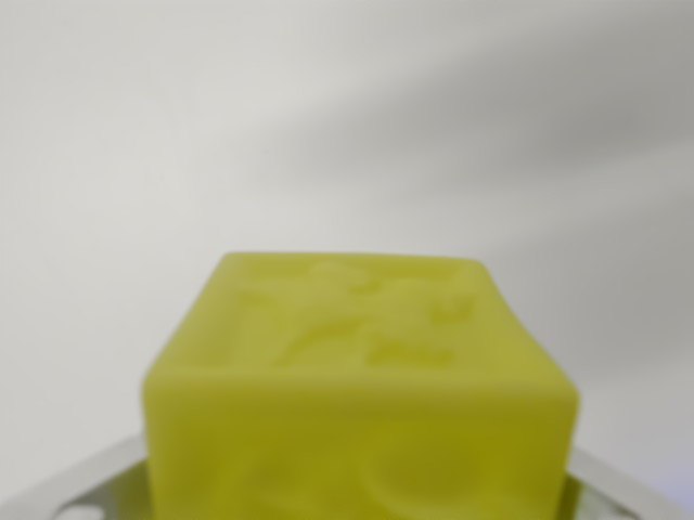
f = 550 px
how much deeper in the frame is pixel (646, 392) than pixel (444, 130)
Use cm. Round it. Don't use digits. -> six centimetres
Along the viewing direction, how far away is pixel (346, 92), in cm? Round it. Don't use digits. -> thirty-four centimetres
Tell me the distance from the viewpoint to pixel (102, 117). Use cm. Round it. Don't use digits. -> thirty-five centimetres
